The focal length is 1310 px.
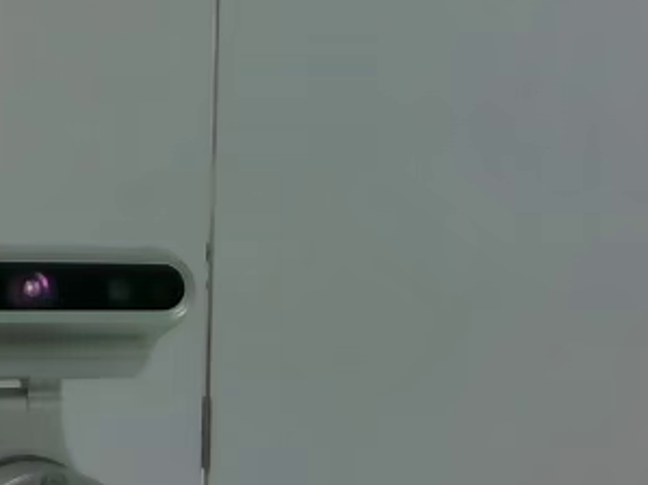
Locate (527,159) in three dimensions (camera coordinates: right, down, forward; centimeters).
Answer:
(12.3, -5.0, 80.7)

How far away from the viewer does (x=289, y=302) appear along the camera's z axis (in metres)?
0.784

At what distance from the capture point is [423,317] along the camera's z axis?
0.797m

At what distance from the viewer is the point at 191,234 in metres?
0.773

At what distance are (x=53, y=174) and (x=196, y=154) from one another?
8.4cm

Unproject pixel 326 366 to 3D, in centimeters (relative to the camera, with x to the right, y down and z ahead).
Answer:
(0.1, 7.5, 78.8)

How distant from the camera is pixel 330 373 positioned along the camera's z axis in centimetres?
78.8

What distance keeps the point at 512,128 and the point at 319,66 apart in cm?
12.4

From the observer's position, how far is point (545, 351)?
0.810 m

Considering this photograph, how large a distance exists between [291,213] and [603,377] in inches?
8.58

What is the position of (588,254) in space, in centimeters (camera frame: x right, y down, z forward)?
(16.1, 0.8, 81.3)

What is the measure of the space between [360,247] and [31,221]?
0.196 metres

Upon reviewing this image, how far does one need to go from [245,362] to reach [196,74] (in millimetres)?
174

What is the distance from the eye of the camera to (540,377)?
80.9 cm

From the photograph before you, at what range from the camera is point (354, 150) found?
0.789 metres

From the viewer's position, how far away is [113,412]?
2.512 ft

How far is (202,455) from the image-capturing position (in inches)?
30.56

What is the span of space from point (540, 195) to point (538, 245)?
3.0 centimetres
